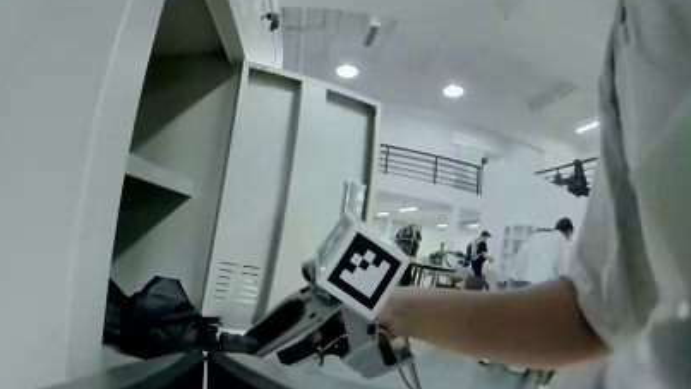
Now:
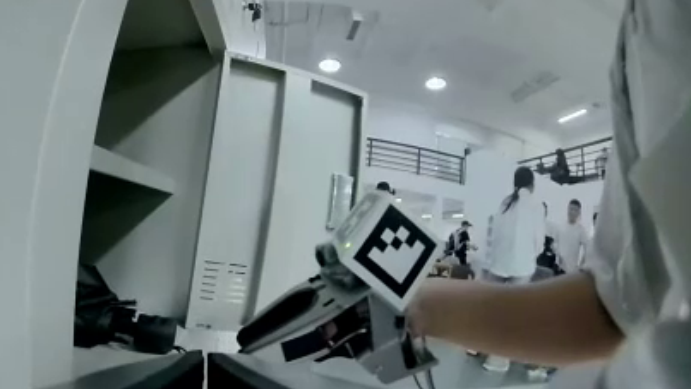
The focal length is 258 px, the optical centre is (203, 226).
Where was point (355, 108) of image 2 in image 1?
[369, 118]
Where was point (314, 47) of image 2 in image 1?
[332, 53]
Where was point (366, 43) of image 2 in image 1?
[383, 49]
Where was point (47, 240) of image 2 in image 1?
[88, 234]
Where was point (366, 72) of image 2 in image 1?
[382, 79]
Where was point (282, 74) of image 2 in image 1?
[298, 84]
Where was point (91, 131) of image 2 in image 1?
[127, 138]
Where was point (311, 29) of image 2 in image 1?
[328, 35]
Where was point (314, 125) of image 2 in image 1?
[328, 134]
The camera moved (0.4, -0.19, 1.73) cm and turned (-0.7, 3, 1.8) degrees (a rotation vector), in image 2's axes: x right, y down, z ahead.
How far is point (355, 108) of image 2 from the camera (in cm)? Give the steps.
Same point in image 1: (369, 118)
Lens distortion: too large to triangulate
Depth by eye ≈ 38.4 cm
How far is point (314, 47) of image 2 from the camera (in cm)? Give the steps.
Same point in image 1: (332, 53)
Lens distortion: too large to triangulate
Depth by eye ≈ 395.0 cm
